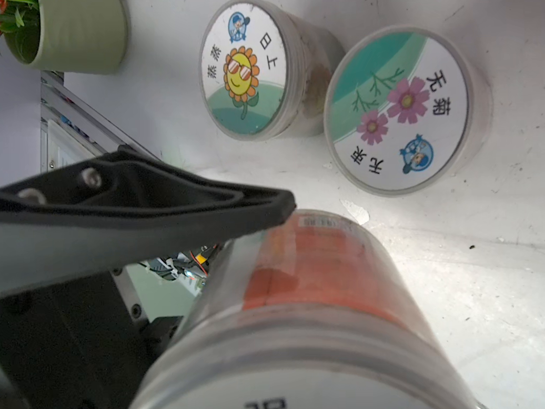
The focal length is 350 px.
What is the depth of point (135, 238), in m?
0.085
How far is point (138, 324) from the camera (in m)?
0.153
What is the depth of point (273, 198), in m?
0.095
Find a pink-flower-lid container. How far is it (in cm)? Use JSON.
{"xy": [409, 100], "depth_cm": 18.5}
